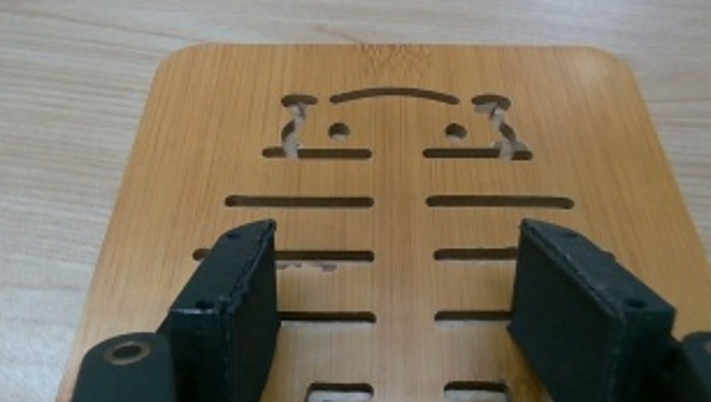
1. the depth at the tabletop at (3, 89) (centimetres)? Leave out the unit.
15.1
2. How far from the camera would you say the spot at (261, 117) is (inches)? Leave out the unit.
5.6
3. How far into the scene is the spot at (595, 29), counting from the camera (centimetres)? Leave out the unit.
16.7
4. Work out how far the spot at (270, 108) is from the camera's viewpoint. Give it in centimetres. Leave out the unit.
14.4
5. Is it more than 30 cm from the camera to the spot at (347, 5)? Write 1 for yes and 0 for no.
0
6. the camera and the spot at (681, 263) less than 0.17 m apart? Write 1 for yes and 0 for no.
1
